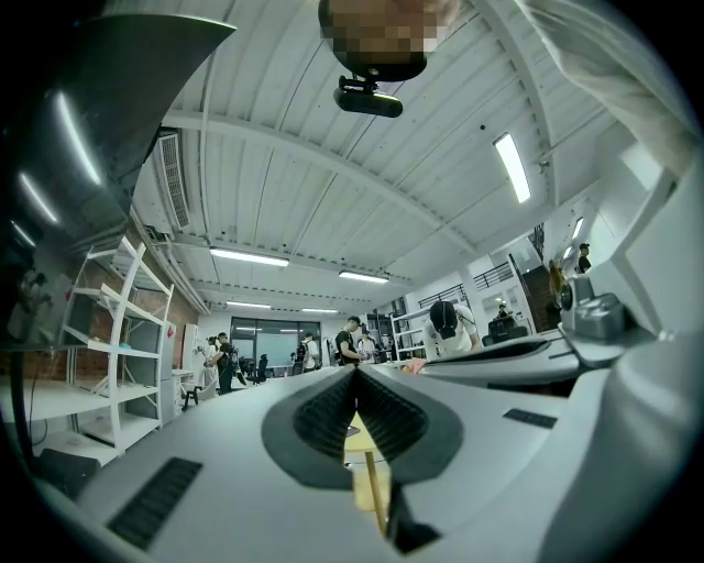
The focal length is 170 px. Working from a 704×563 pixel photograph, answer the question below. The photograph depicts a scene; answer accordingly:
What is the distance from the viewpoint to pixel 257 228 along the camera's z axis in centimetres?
225.0

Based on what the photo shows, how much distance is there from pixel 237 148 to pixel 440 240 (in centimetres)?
348.1

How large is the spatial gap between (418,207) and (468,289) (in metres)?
2.519

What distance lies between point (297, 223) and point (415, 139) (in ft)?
6.129

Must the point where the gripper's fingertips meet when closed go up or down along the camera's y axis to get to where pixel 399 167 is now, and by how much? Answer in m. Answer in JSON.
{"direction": "up", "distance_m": 1.375}

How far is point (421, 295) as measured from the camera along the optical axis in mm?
5277

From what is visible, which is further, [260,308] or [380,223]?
[260,308]

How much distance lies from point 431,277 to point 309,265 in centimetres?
322.8

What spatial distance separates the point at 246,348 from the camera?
4414 mm

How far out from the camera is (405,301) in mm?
5529

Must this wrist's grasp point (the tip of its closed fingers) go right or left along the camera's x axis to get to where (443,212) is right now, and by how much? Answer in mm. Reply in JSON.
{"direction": "right", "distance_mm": 1446}

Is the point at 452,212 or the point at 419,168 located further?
the point at 452,212

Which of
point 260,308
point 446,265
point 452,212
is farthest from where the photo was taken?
point 260,308

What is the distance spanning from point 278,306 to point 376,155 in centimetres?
481.8

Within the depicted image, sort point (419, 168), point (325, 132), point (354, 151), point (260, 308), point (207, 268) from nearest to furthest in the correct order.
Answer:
point (325, 132)
point (354, 151)
point (419, 168)
point (207, 268)
point (260, 308)

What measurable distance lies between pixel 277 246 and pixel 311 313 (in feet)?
10.816

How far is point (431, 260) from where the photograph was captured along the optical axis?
3787mm

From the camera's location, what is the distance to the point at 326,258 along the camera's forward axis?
3.297m

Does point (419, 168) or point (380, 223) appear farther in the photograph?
point (380, 223)

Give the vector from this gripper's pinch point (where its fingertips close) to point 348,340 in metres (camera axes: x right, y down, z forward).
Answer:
(-0.082, 0.790, 2.223)

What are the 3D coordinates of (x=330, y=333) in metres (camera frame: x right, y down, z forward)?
(-0.735, 1.666, 5.208)

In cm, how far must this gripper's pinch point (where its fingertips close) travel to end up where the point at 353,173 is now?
181.2

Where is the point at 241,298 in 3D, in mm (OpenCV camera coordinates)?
(-3303, 478, 4357)

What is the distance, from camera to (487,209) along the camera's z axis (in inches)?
87.49

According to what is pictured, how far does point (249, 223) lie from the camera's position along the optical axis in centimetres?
213.7

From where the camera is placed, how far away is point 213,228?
2.039 meters

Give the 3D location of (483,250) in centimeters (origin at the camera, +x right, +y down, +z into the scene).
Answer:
(285.9, -71.1, 307.0)
